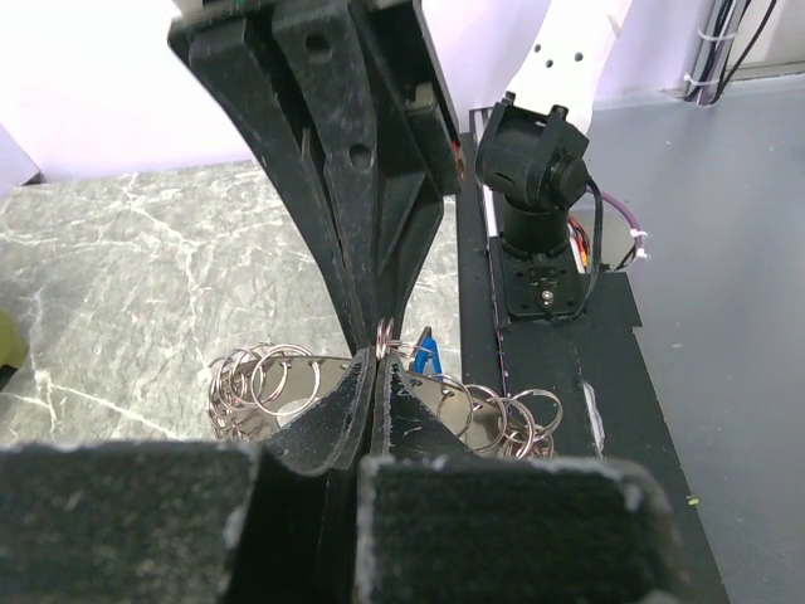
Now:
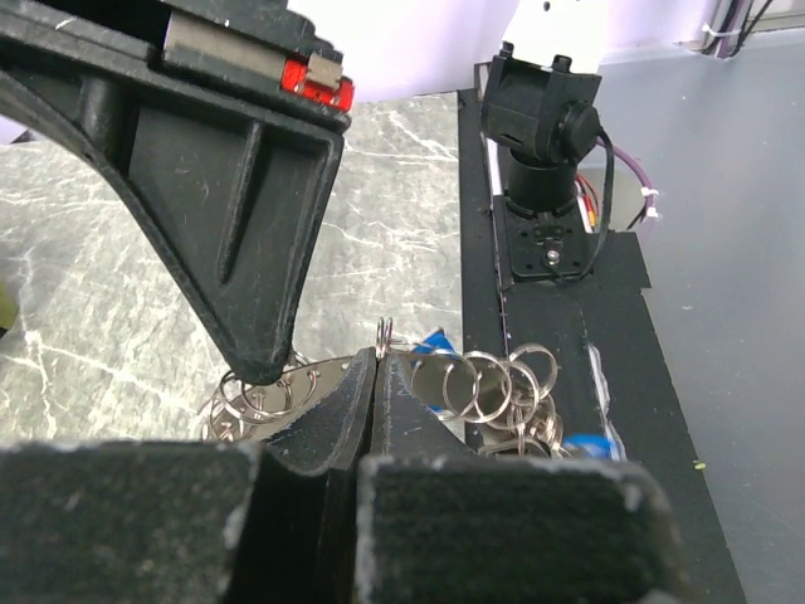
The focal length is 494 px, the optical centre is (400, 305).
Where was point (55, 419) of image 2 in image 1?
hidden
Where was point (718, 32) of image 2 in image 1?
[699, 81]
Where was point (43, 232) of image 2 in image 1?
[53, 272]
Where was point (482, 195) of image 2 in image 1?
[478, 236]
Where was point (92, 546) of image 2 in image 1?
on the gripper
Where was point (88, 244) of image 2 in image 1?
[97, 284]
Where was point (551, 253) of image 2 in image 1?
[545, 293]
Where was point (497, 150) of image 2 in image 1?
[492, 195]
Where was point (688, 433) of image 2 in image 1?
[681, 469]
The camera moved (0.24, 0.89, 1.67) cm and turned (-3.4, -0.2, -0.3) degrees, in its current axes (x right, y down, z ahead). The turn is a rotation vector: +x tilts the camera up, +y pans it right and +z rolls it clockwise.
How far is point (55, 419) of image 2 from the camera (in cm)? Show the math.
In image 1: hidden, so can't triangulate
Depth ≈ 42.4 cm
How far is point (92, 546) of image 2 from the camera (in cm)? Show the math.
In image 1: it moves with the camera, so can't triangulate
Depth ≈ 3.0 cm
